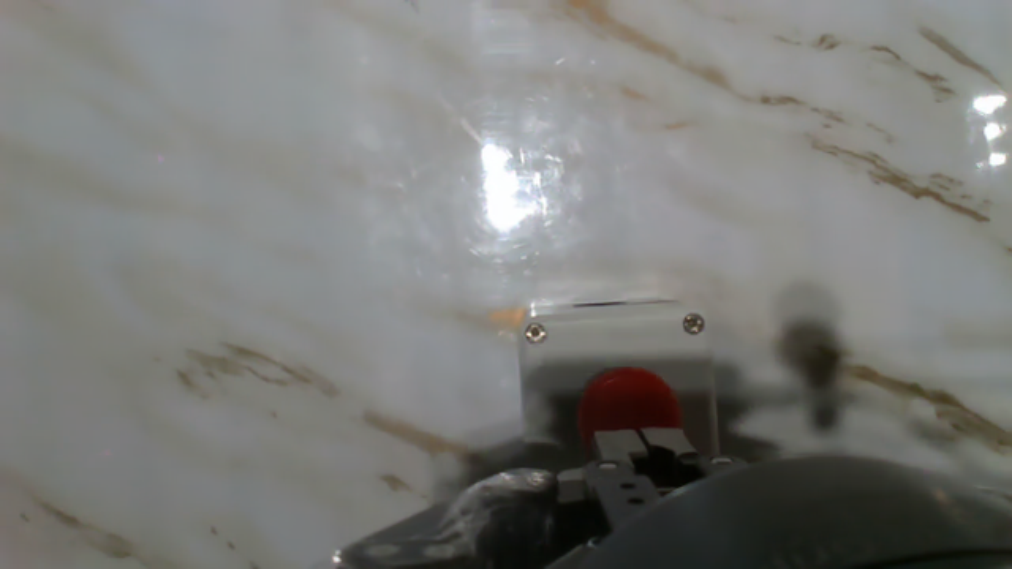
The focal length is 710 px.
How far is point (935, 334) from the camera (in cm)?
33.2
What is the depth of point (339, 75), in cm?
33.1
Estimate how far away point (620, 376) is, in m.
0.24
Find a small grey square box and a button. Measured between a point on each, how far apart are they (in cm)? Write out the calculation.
Small grey square box: pixel (614, 339), depth ≈ 26.6 cm
Button: pixel (628, 400), depth ≈ 23.8 cm
Difference across the image ≈ 1.9 cm
Depth difference = 26.6 - 23.8 = 2.8 cm
Straight-line distance = √(difference across the image² + depth difference²) = √(1.9² + 2.8²) = 3.4 cm
